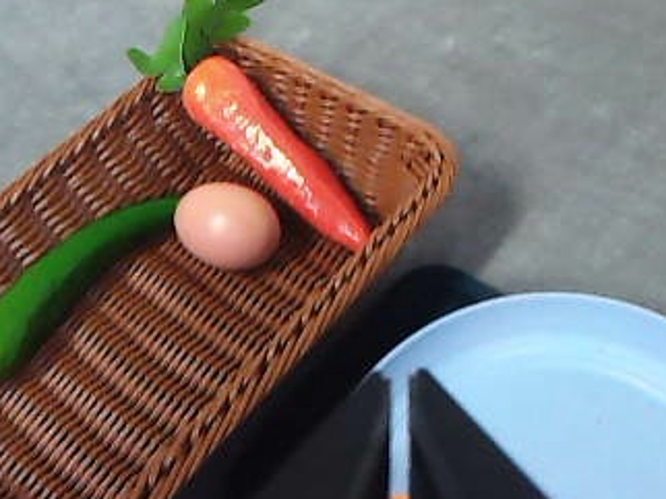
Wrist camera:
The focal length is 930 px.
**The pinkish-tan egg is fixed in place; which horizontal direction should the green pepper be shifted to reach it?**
right

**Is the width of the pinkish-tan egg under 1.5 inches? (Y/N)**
N

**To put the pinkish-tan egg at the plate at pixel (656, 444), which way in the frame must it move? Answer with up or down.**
down

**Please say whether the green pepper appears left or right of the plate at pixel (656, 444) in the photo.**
left

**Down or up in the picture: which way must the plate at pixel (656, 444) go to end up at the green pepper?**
up

